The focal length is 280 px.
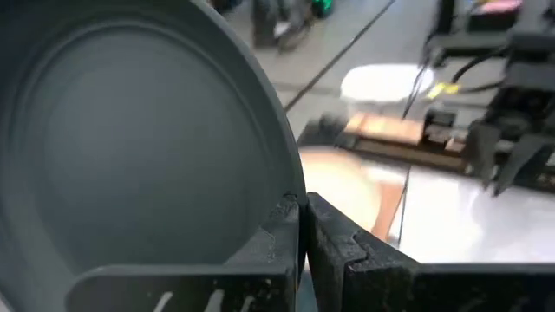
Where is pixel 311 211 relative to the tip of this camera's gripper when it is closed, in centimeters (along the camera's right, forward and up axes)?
(0.0, -2.1, 0.2)

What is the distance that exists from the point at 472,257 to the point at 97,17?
21.60 inches

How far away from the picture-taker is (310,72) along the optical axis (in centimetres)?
279.4

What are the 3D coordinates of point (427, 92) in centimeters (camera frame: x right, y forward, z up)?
(57.9, 109.6, 25.9)

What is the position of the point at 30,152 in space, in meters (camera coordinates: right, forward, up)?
(-0.137, 0.152, 0.003)

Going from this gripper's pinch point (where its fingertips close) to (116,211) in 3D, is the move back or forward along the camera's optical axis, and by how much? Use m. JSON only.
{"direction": "forward", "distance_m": 0.035}

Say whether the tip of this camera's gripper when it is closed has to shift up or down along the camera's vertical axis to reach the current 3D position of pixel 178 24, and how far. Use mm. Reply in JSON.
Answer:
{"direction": "up", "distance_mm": 74}

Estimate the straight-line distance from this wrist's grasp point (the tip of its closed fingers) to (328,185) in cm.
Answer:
30.4

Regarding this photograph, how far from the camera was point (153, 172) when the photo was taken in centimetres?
13.5

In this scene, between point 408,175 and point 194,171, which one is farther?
point 408,175

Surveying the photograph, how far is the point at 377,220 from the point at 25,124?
35.8cm

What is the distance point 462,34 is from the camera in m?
0.749

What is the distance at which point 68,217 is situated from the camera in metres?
0.153

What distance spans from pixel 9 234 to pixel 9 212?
1.2 cm

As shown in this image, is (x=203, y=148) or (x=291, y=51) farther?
(x=291, y=51)

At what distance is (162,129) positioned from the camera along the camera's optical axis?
13.1 centimetres

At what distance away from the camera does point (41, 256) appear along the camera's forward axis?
15.8 centimetres

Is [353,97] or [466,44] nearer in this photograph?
[466,44]

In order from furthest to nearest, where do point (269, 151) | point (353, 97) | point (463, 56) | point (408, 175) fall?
point (353, 97) > point (463, 56) > point (408, 175) > point (269, 151)

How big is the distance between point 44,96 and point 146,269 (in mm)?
158

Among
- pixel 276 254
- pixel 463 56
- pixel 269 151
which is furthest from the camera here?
pixel 463 56

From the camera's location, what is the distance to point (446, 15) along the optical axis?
764 mm

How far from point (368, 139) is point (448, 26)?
0.413 meters

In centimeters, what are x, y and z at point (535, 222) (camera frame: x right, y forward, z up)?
(42.4, 46.0, -10.7)

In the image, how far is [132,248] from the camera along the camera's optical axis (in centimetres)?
14.6

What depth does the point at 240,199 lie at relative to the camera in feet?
0.430
